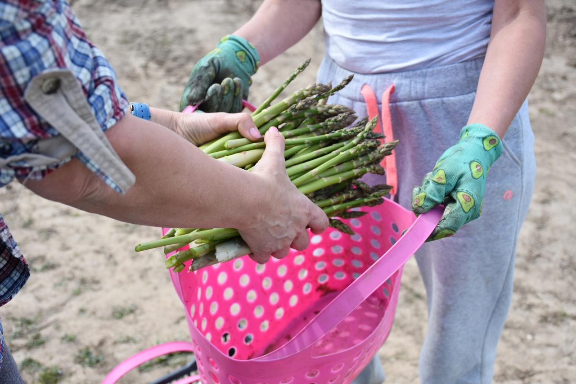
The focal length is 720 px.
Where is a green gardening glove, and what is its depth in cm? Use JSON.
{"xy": [459, 180], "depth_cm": 107.2}
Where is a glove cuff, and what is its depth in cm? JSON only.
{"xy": [485, 138], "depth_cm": 108.9}
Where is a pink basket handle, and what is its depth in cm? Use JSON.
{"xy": [363, 285], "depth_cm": 97.0}
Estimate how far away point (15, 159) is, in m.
0.795
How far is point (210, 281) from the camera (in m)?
1.334
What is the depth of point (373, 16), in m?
1.263
